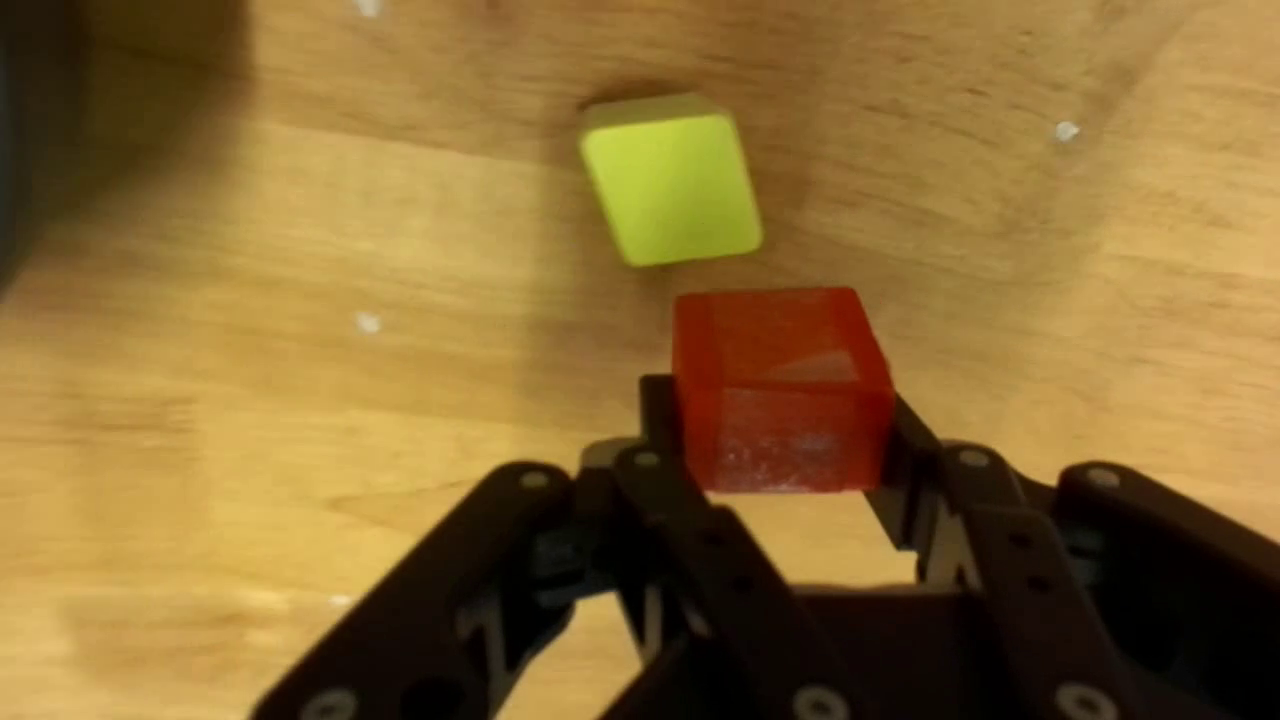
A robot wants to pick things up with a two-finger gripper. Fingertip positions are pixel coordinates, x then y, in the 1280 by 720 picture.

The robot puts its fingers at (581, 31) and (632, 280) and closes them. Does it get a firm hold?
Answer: Yes

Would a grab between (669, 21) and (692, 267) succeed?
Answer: Yes

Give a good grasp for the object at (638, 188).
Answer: [[548, 184], [780, 129]]

